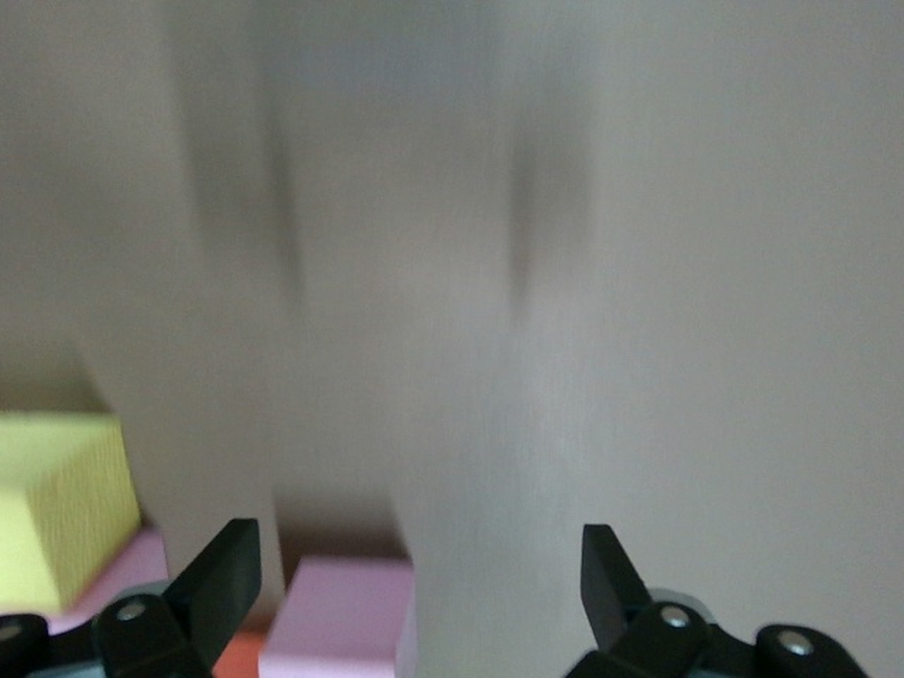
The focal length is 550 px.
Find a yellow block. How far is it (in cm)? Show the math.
Location: (71, 516)
Endpoints: (69, 414), (69, 605)
Size in the image = 605 - 414 = 191 px
Real size ~ 8.7 cm
Distance = focal length * real size / size in the image = 550 * 8.7 / 191 = 25.1 cm
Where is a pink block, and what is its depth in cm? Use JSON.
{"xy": [343, 625], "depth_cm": 25.0}
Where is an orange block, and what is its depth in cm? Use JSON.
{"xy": [240, 656], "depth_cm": 31.0}
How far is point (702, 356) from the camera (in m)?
0.241
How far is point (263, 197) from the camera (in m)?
0.226
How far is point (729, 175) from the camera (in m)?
0.215
